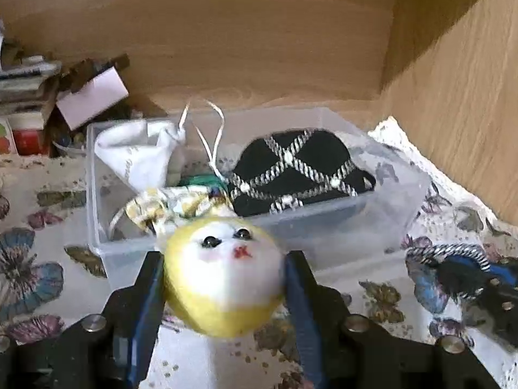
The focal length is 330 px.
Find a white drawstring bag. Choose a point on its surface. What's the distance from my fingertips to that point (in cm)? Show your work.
Where the fingertips would meet: at (224, 267), depth ≈ 13.1 cm
White drawstring bag: at (135, 152), depth ≈ 24.0 cm
Ahead = object depth - fingertip depth = 24.0 - 13.1 = 10.9 cm
Right of the fingertips ≈ -6.6 cm
Down from the fingertips ≈ -5.5 cm
Total distance = sqrt(ahead^2 + right^2 + down^2) = sqrt(10.9^2 + (-6.6)^2 + (-5.5)^2) = 13.9 cm
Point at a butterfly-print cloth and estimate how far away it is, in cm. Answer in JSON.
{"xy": [21, 292], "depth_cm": 20.2}
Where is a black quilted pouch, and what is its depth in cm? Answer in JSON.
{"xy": [297, 168], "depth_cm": 26.6}
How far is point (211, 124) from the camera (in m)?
0.32
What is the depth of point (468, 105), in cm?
38.6
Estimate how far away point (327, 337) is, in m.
0.07
